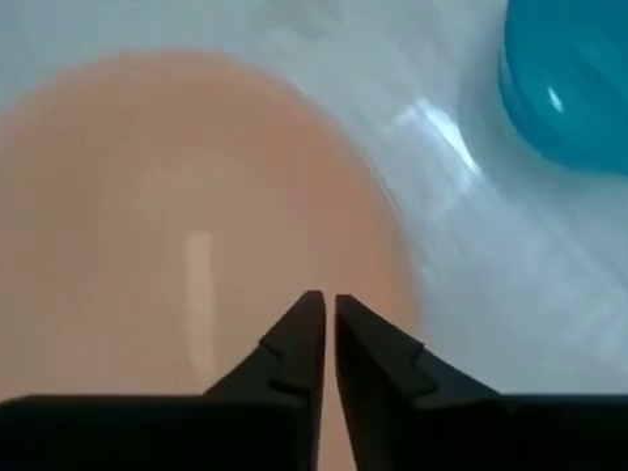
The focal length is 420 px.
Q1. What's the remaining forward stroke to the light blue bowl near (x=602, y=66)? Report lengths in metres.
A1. About 0.102 metres along the axis.

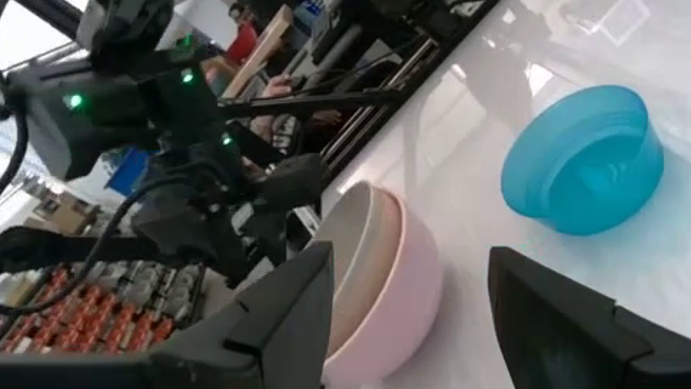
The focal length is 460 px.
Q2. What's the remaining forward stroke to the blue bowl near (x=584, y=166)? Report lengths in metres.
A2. About 0.224 metres along the axis.

